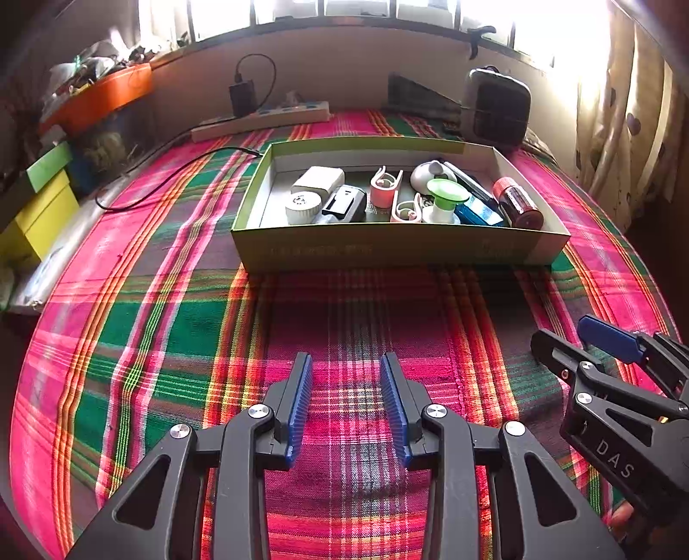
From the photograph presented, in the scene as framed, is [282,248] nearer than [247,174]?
Yes

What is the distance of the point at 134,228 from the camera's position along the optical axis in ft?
0.69

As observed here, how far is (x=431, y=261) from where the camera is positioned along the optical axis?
16.3cm

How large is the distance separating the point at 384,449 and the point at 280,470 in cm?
5.4

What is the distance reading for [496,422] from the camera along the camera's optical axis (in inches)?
4.12

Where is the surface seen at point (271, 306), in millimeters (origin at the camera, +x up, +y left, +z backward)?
(-8, 42, -149)

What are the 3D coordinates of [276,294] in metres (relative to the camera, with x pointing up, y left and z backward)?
(-0.001, 0.041, -0.155)

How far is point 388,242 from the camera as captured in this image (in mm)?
149

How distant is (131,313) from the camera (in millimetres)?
146

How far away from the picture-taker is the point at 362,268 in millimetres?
165

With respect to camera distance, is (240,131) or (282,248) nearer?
(282,248)

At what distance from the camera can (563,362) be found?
0.312 feet

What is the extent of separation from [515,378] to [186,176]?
0.38 metres

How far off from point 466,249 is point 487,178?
0.16 m

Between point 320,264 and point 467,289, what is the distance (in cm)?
9.4

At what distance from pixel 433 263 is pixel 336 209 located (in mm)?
71

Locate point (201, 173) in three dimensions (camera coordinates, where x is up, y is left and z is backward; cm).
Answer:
(14.9, 17.8, -27.3)

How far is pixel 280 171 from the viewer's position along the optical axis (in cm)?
24.7

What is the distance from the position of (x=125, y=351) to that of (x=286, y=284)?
12.1cm

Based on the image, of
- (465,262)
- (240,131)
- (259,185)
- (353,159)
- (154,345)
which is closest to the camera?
(154,345)

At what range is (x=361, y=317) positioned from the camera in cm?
14.6

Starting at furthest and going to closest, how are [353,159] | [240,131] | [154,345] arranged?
1. [240,131]
2. [353,159]
3. [154,345]

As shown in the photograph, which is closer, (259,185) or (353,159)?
(259,185)
